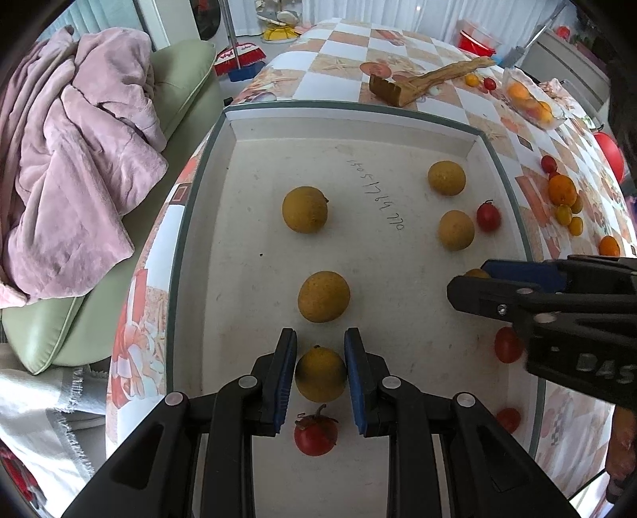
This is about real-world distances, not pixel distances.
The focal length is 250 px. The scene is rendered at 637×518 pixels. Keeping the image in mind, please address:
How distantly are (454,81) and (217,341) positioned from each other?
41.6cm

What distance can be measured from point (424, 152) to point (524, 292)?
0.477ft

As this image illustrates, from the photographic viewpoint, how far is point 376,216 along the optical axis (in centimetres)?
15.2

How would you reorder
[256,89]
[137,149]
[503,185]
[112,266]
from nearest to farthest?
[503,185] → [256,89] → [137,149] → [112,266]

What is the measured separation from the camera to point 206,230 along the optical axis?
0.140 meters

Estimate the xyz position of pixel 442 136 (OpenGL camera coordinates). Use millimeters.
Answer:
(101, 112, -163)

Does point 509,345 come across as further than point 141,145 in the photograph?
No

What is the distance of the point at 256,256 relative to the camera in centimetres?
14.4

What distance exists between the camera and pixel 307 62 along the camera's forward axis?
8.74 inches

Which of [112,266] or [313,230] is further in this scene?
[112,266]

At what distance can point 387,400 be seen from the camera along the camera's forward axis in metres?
0.073

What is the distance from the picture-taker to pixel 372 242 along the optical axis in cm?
14.7

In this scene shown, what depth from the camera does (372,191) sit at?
0.158 m

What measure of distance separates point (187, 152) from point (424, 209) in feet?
2.165

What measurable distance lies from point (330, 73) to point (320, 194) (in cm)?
20.6

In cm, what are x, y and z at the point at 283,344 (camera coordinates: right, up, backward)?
(-1.7, -3.2, -10.6)

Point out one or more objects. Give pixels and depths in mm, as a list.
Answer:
- yellow fruit [321, 375]: 106 mm
- white tray [398, 132]: 165 mm

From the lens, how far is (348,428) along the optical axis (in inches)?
4.58
